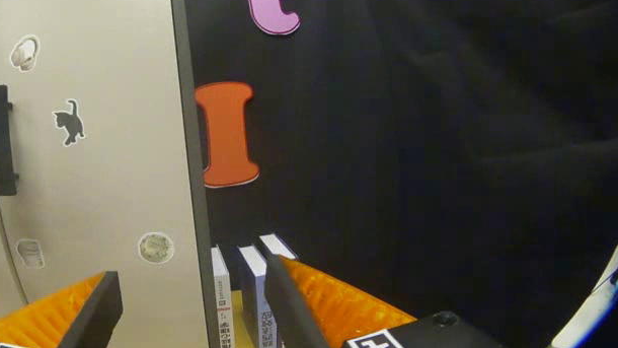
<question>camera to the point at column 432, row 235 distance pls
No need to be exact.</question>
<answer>98 centimeters</answer>
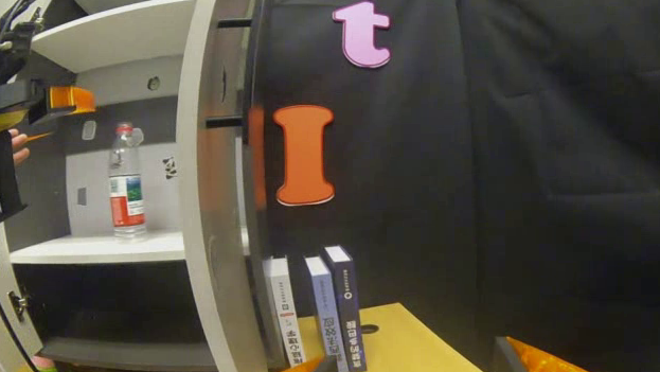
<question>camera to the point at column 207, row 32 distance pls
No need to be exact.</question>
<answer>22 centimeters</answer>
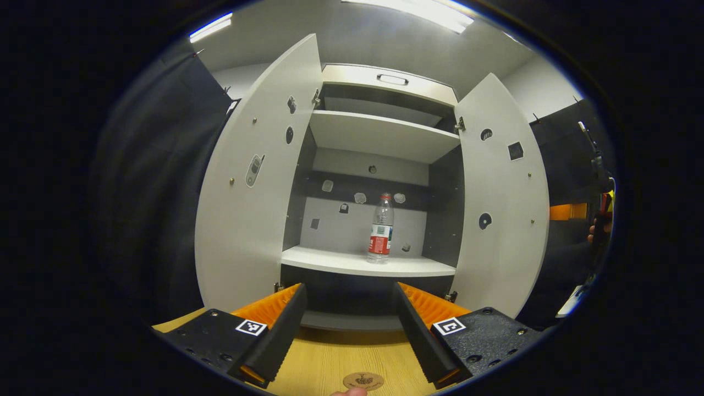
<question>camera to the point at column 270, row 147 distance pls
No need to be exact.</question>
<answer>26 centimeters</answer>
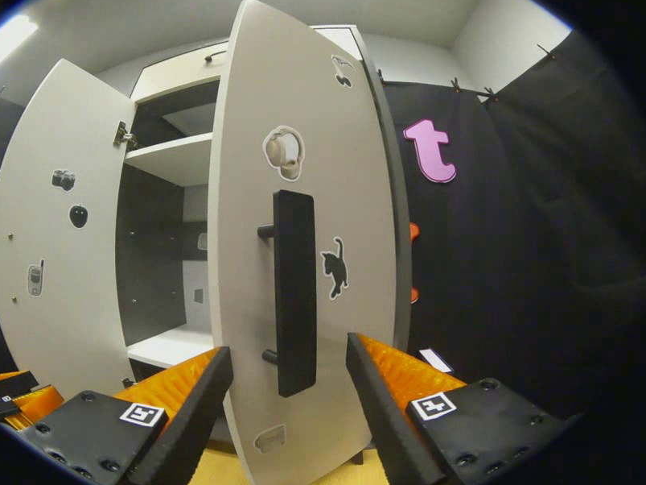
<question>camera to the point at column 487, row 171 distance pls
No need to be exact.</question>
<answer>80 centimeters</answer>
